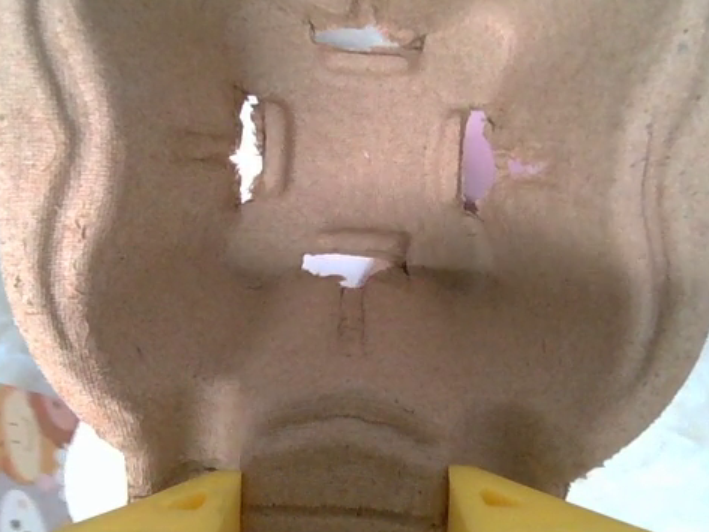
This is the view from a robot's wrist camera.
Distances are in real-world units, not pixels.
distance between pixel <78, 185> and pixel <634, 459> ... 41.0 cm
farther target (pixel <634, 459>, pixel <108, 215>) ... pixel <634, 459>
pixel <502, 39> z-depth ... 10.2 cm
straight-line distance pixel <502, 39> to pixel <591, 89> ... 2.1 cm
